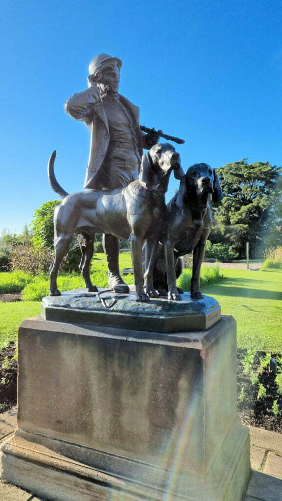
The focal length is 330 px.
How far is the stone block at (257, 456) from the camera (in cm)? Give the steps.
Opposite edges: (258, 447), (254, 470)
True size ≈ 19.5 cm
Size in the image = √((258 - 254)² + (470 - 447)²) = 23 px
Depth = focal length · true size / size in the image = 330 · 19.5 / 23 = 279.8 cm
